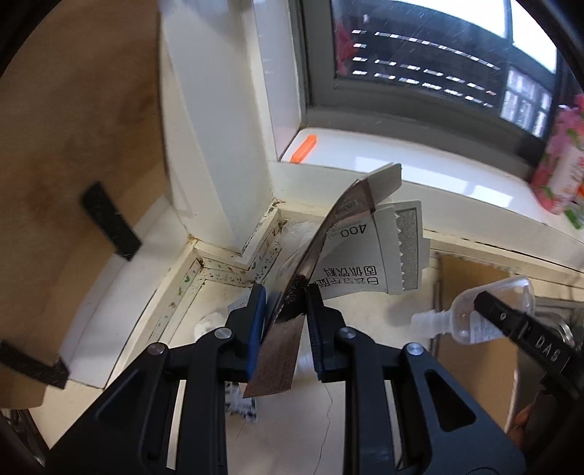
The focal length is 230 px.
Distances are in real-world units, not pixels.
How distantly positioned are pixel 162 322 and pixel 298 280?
9.94 inches

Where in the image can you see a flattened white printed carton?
(365, 252)

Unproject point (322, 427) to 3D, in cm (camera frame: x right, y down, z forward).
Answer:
(3.7, 20.8, 17.6)

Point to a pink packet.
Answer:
(558, 172)

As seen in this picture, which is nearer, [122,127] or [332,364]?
[332,364]

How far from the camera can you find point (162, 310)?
0.261 metres

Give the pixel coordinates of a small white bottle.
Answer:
[208,325]

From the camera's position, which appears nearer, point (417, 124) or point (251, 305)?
point (251, 305)

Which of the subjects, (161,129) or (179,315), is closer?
(161,129)

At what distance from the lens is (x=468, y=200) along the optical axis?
0.248 m

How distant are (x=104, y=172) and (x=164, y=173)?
0.080m

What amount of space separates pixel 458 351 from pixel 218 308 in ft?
1.066

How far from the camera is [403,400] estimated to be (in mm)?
52

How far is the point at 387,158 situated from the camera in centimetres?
30.1

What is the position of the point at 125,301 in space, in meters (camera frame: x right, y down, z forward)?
(-0.198, 0.082, 0.215)

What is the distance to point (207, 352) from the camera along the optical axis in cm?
6.4

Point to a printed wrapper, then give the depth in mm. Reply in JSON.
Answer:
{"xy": [241, 402], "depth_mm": 196}

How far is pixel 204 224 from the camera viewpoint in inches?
10.96

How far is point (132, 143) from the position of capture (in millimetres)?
145

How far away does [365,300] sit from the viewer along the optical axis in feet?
0.905
